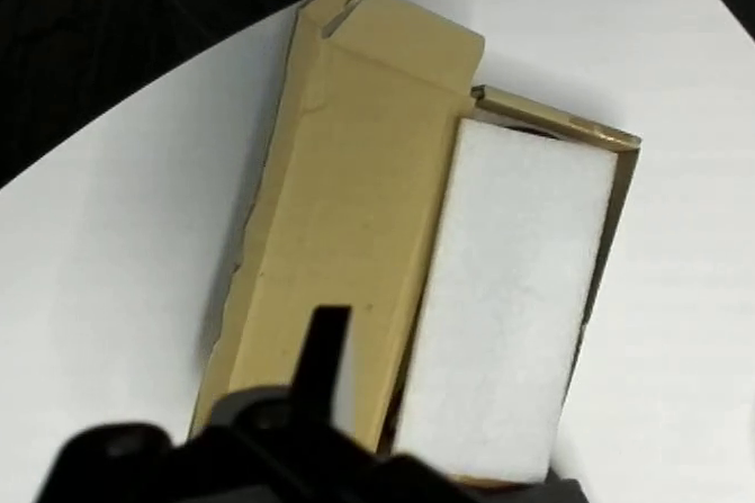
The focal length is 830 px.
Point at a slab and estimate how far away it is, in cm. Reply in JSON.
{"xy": [515, 295], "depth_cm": 54.1}
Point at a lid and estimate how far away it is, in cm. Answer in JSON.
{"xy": [359, 194], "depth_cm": 49.4}
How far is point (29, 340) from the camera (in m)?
0.546
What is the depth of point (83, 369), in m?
0.556
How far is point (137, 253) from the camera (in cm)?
55.5
